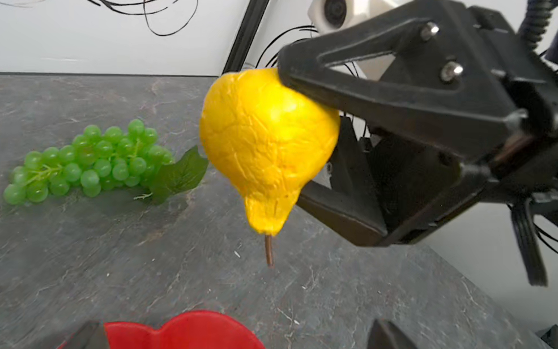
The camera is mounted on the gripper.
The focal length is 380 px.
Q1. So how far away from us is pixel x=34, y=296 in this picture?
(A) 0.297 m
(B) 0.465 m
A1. A

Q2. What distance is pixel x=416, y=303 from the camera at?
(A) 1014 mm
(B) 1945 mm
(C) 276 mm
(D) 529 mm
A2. D

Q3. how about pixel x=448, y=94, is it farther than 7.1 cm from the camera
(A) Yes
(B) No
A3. A

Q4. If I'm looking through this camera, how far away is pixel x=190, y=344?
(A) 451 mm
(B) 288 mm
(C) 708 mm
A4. B

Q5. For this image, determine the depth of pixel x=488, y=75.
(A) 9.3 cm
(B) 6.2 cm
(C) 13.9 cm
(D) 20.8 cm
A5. C

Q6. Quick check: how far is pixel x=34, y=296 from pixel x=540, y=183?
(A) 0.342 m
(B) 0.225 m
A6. A

